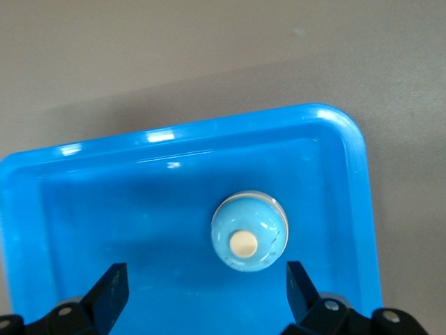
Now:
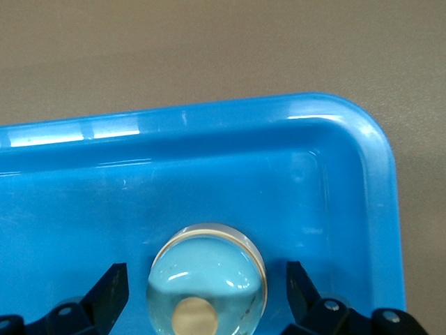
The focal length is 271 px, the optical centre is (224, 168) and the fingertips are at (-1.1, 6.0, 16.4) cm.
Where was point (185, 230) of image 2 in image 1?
[232, 195]
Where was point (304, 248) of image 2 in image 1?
[312, 205]
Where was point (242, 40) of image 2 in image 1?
[265, 66]
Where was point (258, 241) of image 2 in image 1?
[281, 201]
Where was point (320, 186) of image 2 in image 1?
[321, 163]
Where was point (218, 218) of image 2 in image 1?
[253, 187]
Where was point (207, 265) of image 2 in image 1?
[249, 214]
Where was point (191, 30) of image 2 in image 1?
[229, 61]
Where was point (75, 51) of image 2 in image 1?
[152, 81]
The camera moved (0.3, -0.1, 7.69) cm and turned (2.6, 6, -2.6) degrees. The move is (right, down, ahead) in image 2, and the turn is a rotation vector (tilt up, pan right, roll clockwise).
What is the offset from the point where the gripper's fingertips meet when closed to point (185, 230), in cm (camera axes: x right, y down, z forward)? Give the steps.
Same point in image 1: (232, 195)
Lens distortion: small
Corrected for the turn = (232, 195) rotated by (-2.6, -6, 2.6) degrees = (202, 207)
Disparity in y = 207 - 230 = -23 px
Pixels from centre = 207 - 168 = 39 px
Depth = (focal length * move down - pixels from centre * move ahead) / disparity = (271 * (-0.1) - 39 * 7.69) / (-23) = (-27.1 - 299.91) / (-23) = -327.01 / (-23) = 14.2 cm
Right of the camera = (x - centre x) * depth / focal length = (185 - 224) * 14.2 / 271 = -2.0 cm
Down from the camera = (y - centre y) * depth / focal length = (230 - 168) * 14.2 / 271 = 3.2 cm
From the fingertips = (right, down, depth) - fingertips = (-2.0, 3.2, 14.2) - (-1.1, 6.0, 16.4) = (-0.9, -2.8, -2.2) cm
Between the fingers? no
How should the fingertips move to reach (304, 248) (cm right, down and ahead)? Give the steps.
Same point in image 1: (312, 205)
Lens distortion: small
Corrected for the turn = (312, 205) rotated by (-2.6, -6, 2.6) degrees = (280, 220)
Disparity in y = 220 - 248 = -28 px
Pixels from centre = 220 - 168 = 52 px
Depth = (focal length * move down - pixels from centre * move ahead) / disparity = (271 * (-0.1) - 52 * 7.69) / (-28) = (-27.1 - 399.88) / (-28) = -426.98 / (-28) = 15.2 cm
Right of the camera = (x - centre x) * depth / focal length = (304 - 224) * 15.2 / 271 = 4.5 cm
Down from the camera = (y - centre y) * depth / focal length = (248 - 168) * 15.2 / 271 = 4.5 cm
From the fingertips = (right, down, depth) - fingertips = (4.5, 4.5, 15.2) - (-1.1, 6.0, 16.4) = (5.6, -1.5, -1.2) cm
Between the fingers? no
